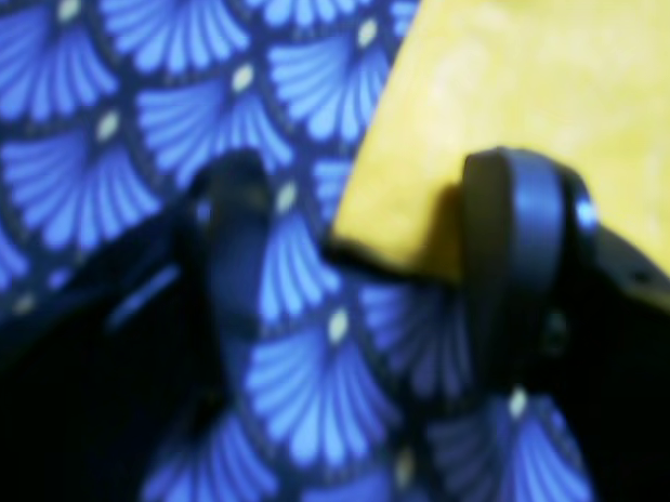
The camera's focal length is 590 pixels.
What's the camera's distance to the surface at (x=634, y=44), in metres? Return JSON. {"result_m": 0.12}
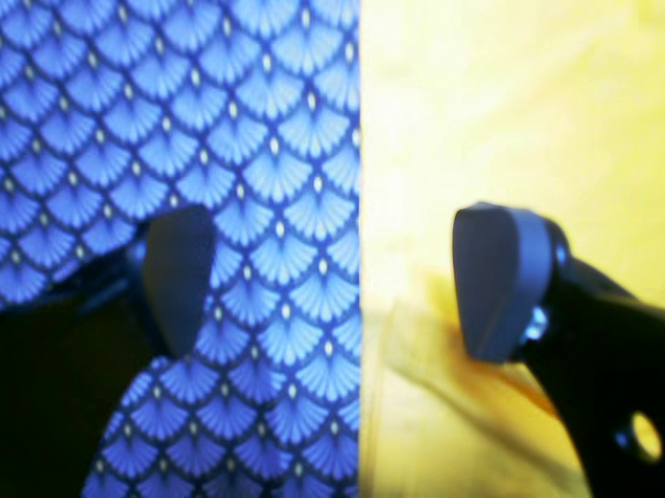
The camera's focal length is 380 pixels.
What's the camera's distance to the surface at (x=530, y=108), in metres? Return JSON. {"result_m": 0.16}
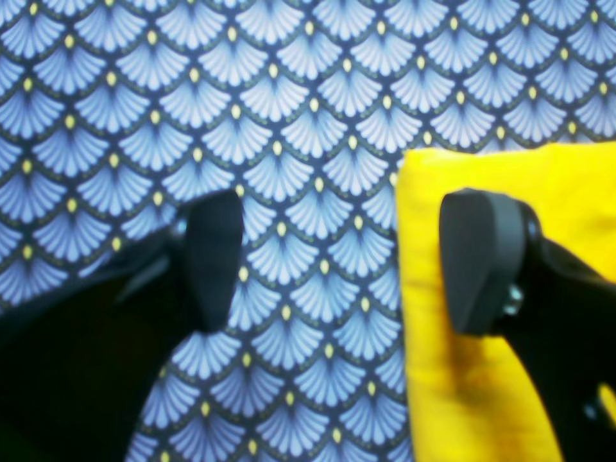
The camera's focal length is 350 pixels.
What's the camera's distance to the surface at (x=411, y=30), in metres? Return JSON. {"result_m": 0.17}
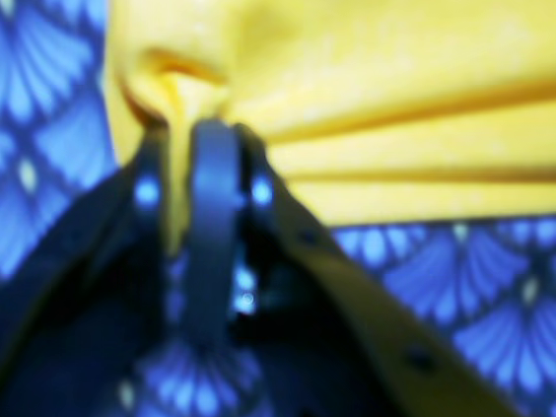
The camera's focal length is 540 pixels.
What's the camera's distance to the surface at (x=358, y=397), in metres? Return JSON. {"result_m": 0.07}
